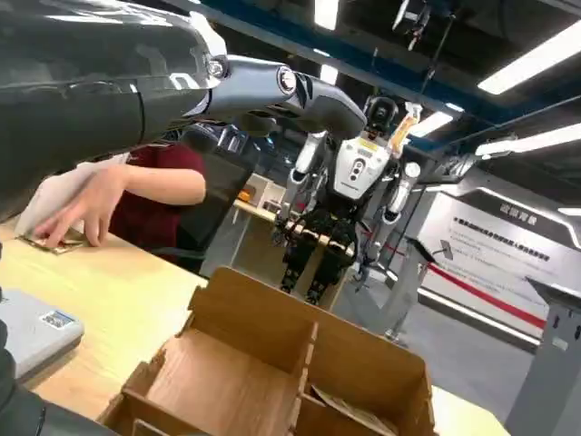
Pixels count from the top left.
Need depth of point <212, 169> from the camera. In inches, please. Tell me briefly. Around 44.6in.
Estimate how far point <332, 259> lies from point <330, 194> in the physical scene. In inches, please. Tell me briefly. Just about 14.4in.
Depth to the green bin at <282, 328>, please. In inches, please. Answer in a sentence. I can't spot any green bin.
